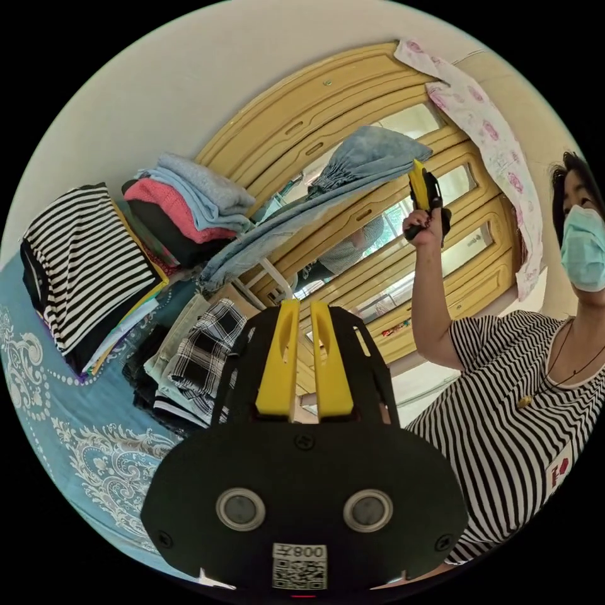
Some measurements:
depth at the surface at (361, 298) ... 1.46 m.
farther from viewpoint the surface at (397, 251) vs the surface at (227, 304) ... The surface at (397, 251).
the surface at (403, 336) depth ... 1.47 m.
